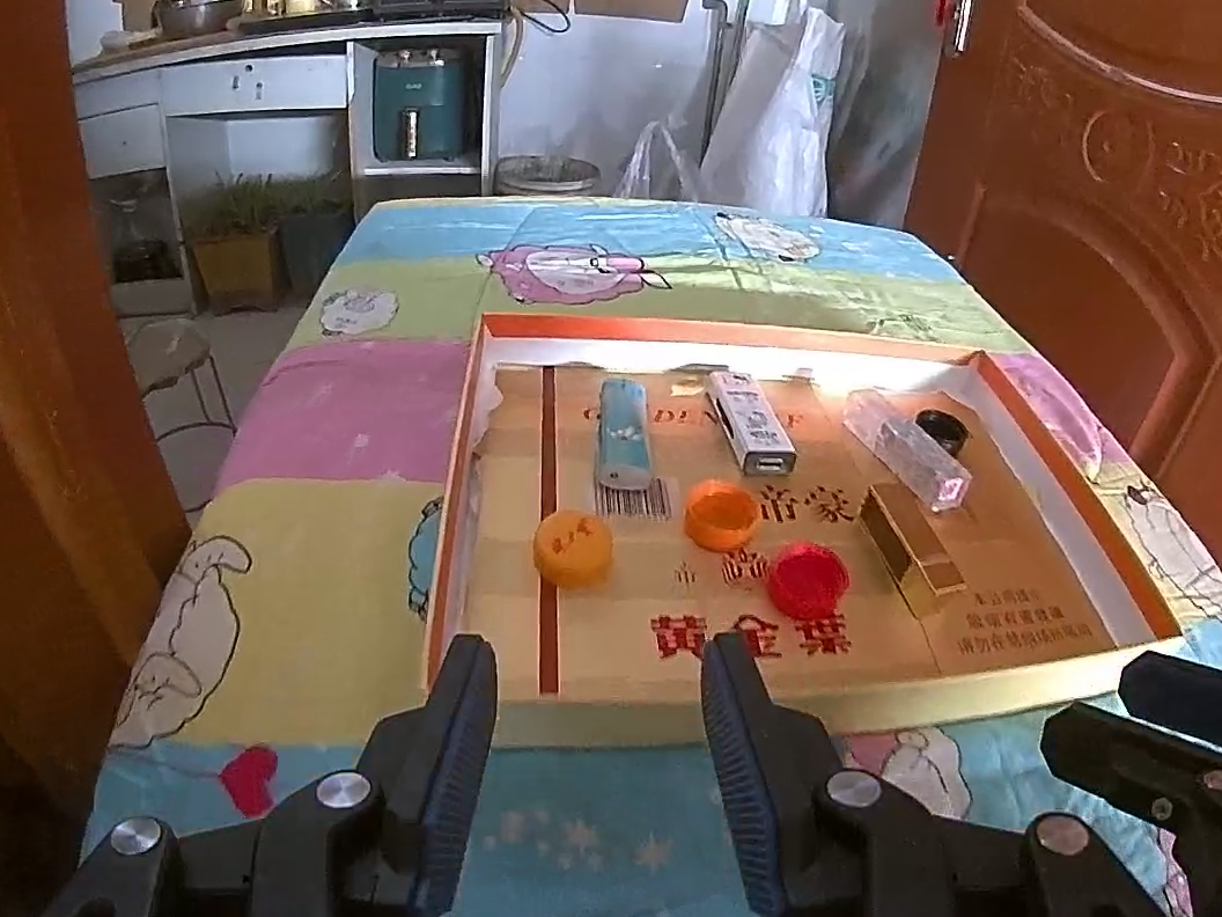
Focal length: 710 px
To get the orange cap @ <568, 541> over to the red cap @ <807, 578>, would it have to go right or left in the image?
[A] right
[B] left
A
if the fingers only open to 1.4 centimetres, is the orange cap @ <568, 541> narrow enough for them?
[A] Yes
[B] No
B
